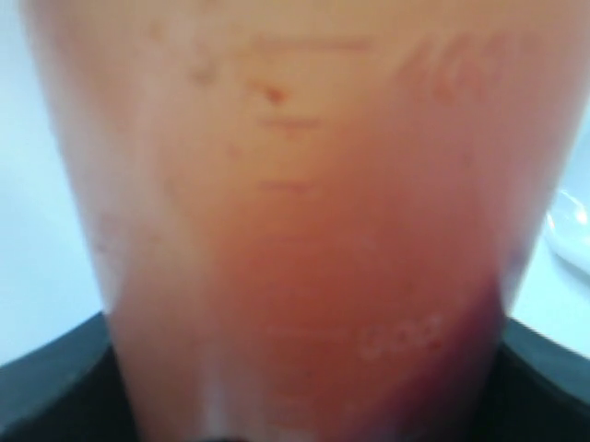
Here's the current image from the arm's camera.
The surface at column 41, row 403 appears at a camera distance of 6.3 cm.
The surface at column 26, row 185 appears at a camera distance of 37.5 cm.
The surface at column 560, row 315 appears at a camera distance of 20.5 cm.
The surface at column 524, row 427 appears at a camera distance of 7.6 cm.
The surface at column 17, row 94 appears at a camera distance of 36.8 cm.
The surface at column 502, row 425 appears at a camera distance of 8.2 cm.
